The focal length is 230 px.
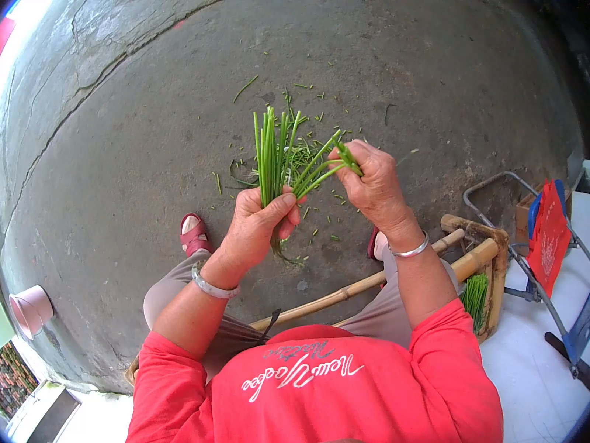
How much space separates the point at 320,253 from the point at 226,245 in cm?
53.2

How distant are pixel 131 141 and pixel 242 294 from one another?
71.8 cm

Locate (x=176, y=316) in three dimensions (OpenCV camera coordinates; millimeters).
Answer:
(-153, 123, 249)

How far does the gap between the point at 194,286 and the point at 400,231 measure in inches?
10.63

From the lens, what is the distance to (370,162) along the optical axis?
0.239 meters

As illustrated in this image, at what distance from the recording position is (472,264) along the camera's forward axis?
47.2 cm

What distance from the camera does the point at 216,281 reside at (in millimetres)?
267

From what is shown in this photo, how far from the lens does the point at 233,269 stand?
0.274 meters

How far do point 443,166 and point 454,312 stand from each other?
0.689 meters

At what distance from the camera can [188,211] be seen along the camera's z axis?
70.8cm

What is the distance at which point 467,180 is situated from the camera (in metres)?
0.738

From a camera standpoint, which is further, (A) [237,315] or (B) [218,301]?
(A) [237,315]

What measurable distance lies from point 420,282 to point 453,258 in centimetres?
72.4

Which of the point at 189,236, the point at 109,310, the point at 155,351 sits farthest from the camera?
the point at 109,310

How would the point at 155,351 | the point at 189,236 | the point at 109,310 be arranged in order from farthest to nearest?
the point at 109,310
the point at 189,236
the point at 155,351

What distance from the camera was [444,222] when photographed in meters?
0.736

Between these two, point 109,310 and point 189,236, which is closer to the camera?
point 189,236

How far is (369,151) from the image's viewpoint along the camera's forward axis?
24.7 cm

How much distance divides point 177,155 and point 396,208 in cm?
70.2

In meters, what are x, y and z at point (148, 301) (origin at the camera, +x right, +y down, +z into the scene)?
(-0.256, 0.140, 0.320)

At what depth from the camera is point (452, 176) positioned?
0.736 m

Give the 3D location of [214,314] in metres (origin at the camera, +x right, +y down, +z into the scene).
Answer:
(-0.107, 0.125, 0.276)
